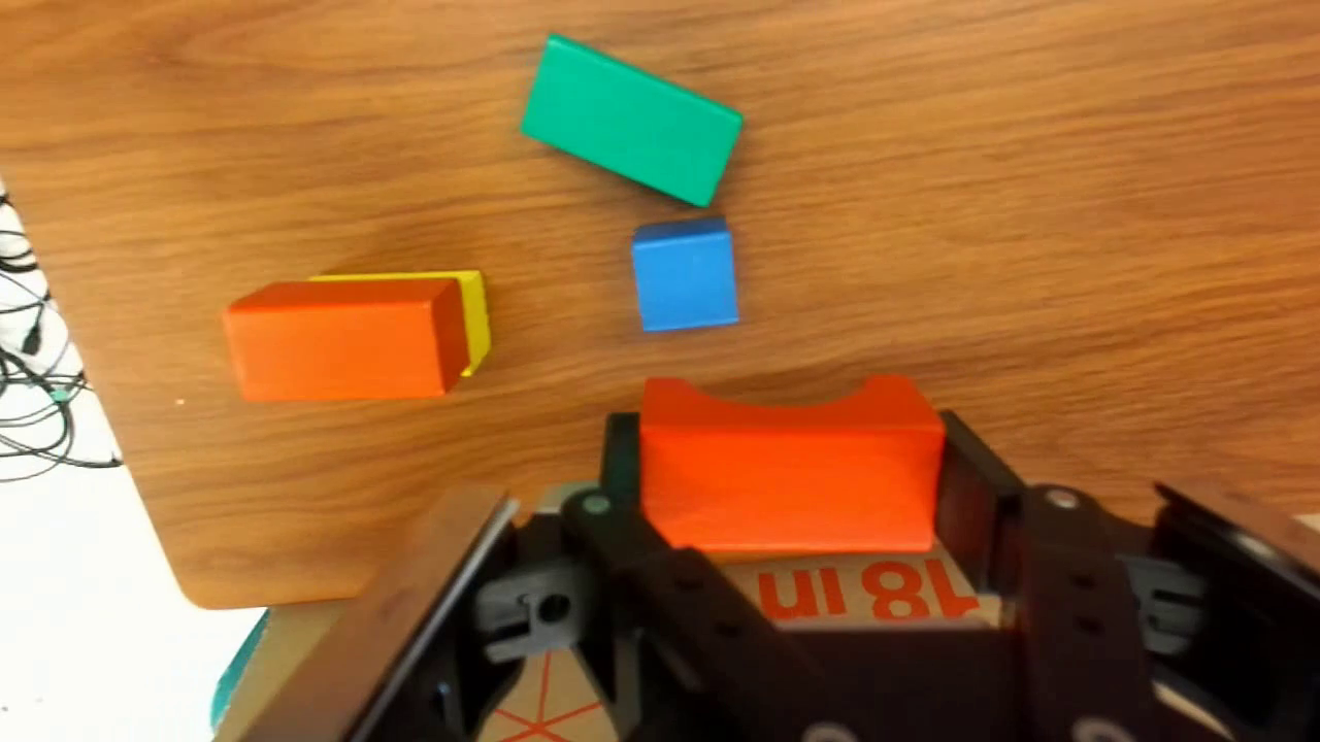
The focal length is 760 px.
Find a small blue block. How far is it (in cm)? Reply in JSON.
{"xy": [685, 277], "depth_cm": 23.3}
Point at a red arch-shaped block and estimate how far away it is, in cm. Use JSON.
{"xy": [792, 484], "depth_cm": 15.3}
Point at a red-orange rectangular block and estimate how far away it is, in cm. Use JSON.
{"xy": [339, 346], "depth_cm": 21.4}
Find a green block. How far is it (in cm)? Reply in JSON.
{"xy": [631, 119], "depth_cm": 21.8}
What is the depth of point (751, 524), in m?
0.16
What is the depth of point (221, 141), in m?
0.26
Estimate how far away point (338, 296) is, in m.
0.22
